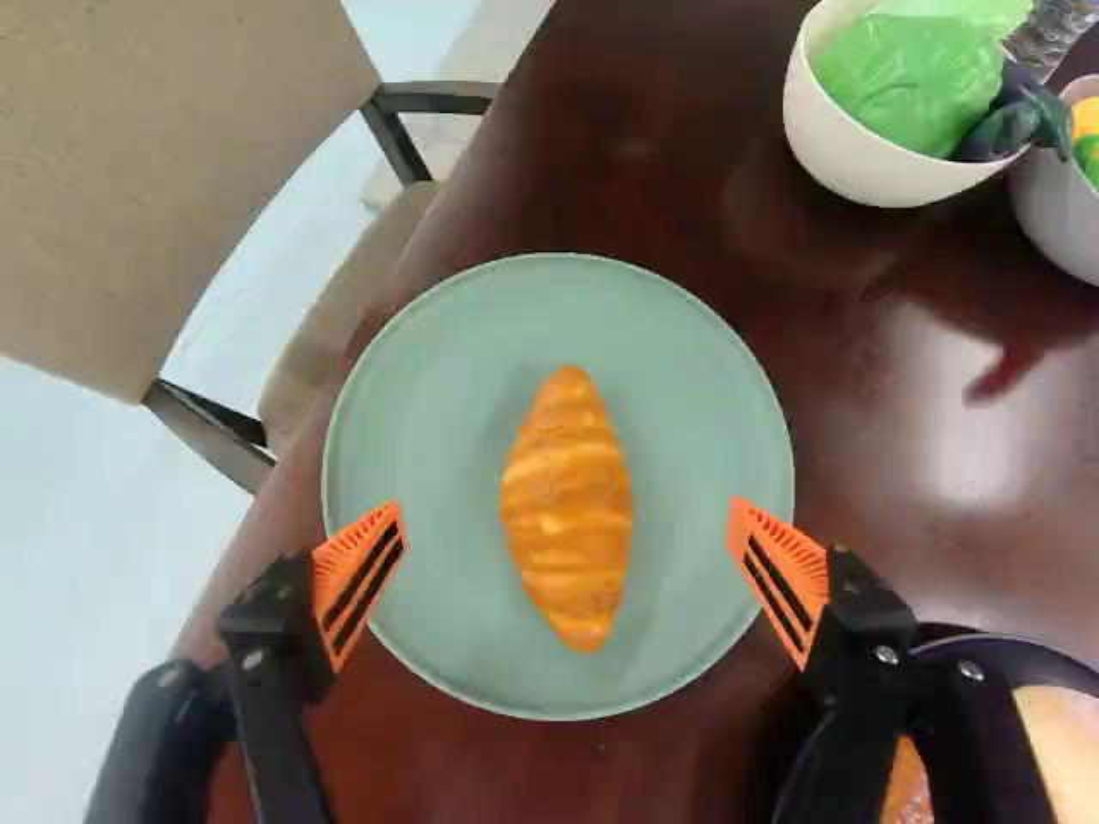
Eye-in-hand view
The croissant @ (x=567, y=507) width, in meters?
Somewhere near 0.065 meters.
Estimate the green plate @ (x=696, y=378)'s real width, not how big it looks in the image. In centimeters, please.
It measures about 25.8 centimeters.
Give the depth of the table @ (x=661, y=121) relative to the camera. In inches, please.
About 12.7 inches from the camera.
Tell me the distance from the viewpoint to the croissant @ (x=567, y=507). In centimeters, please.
It's about 19.1 centimeters away.
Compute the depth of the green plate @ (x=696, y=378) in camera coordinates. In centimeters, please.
I'd say 25.1 centimeters.
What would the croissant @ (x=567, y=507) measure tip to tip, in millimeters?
142 millimeters, roughly.
